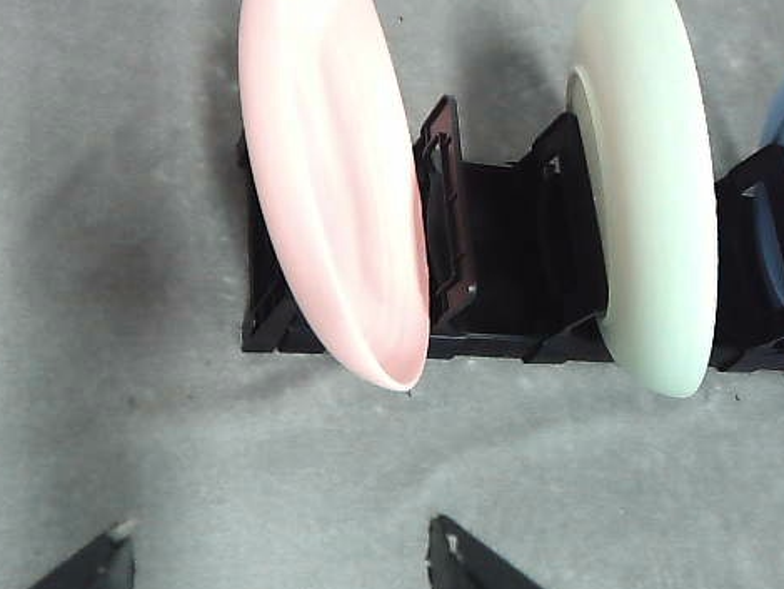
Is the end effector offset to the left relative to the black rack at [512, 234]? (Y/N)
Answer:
Y
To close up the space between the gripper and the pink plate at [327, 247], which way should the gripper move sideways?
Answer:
right
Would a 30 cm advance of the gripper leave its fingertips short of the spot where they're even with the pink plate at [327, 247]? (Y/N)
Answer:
N
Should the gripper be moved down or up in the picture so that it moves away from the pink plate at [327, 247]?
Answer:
down
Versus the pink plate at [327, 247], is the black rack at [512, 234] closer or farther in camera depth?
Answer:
farther
